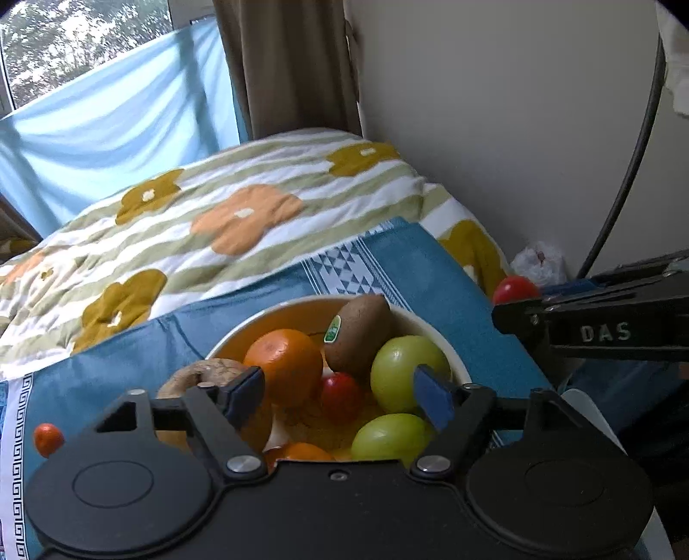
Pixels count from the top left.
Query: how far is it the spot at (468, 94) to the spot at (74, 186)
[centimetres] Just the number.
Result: 164.4
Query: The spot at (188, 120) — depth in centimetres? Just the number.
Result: 117.8
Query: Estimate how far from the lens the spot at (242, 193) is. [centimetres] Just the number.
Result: 84.0
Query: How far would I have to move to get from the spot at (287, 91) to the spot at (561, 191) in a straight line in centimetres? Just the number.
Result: 110.4
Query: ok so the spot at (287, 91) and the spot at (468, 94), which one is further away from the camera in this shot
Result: spot at (287, 91)
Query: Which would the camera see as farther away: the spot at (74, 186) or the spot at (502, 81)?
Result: spot at (74, 186)
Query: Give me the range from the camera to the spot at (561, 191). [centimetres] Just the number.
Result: 57.9
